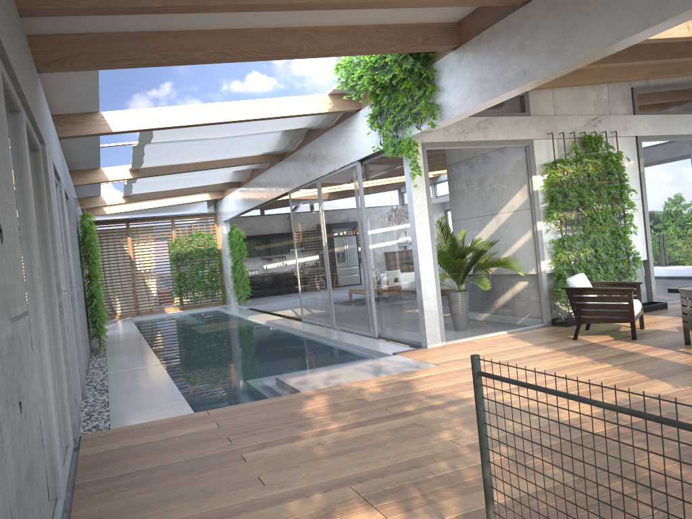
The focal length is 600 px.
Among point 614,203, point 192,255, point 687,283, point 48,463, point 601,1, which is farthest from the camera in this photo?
point 192,255

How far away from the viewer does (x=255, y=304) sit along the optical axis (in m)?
18.8

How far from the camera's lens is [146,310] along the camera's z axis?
64.9 feet

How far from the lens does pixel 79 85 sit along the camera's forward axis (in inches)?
251

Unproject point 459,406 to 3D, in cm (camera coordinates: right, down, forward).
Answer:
(92, 120, 487)

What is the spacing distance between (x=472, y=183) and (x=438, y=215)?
0.70 metres

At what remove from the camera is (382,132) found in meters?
7.74

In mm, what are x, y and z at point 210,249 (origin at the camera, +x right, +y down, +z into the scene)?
(-4499, -348, 19901)

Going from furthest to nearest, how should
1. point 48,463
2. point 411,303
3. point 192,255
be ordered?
point 192,255 → point 411,303 → point 48,463

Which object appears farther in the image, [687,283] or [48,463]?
[687,283]

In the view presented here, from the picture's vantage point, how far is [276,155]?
12.7 meters

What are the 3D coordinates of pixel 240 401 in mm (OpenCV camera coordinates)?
(-1088, 1473, 6204)

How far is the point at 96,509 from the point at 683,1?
4.92m

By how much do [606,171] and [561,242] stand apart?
52.1 inches

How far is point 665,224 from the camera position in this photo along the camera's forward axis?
945 centimetres

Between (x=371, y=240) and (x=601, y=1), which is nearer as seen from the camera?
(x=601, y=1)

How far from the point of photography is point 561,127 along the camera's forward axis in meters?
8.64

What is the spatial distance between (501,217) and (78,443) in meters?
5.86

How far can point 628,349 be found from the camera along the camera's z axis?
638 cm

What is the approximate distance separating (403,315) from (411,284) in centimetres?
53

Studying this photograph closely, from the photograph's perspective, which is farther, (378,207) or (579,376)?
(378,207)

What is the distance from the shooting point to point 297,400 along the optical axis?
5.64 metres

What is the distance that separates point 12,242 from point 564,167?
7604 millimetres
